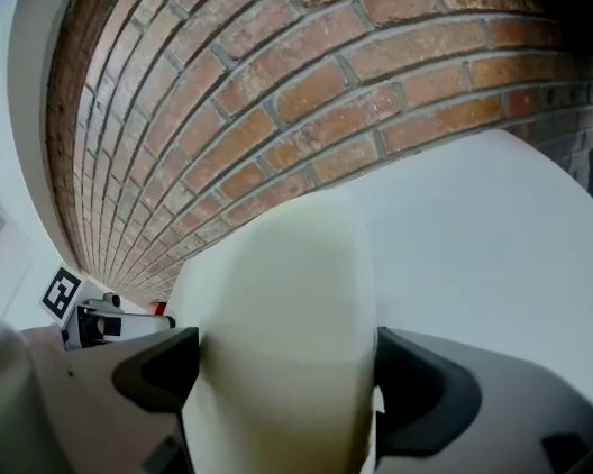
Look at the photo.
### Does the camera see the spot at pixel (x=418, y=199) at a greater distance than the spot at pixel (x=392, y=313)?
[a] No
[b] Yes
b

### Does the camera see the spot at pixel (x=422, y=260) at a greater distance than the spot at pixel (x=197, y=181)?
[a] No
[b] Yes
a

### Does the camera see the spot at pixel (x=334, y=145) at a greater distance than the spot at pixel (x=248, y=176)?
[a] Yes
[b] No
b

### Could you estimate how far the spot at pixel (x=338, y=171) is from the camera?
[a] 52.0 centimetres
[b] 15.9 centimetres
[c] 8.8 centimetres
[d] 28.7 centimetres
d

